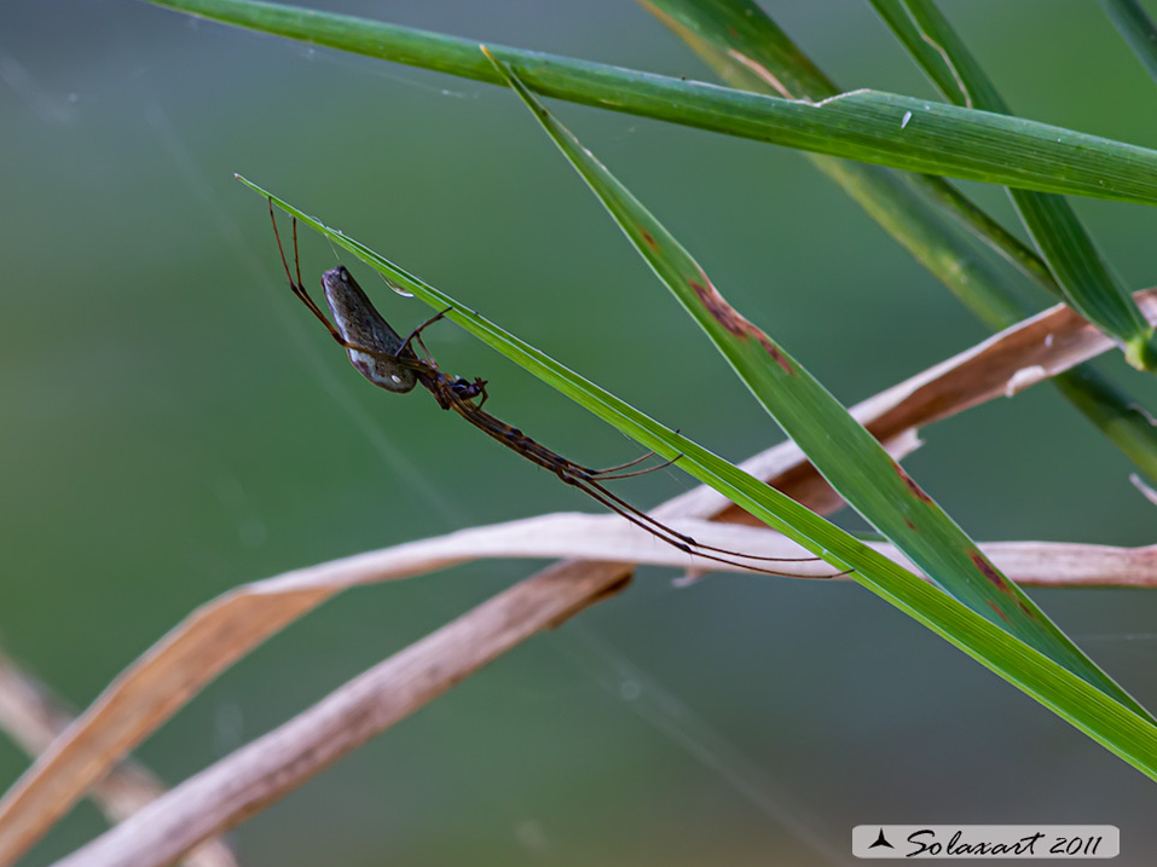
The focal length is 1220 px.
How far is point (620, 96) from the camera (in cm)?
4.7
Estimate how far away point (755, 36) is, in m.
0.056
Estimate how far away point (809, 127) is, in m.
0.045
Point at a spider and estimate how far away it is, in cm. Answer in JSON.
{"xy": [469, 400], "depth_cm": 7.0}
